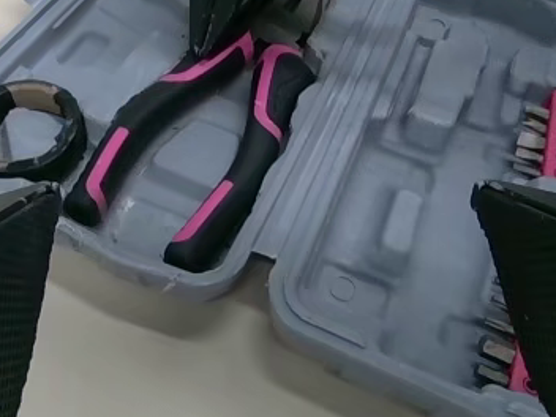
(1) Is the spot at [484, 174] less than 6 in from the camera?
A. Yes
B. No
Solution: B
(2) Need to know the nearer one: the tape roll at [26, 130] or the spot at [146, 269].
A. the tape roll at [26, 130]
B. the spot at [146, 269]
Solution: B
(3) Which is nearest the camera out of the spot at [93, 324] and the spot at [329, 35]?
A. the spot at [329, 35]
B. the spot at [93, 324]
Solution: B
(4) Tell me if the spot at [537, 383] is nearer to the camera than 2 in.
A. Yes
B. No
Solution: B
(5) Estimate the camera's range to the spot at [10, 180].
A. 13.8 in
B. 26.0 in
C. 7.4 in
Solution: C
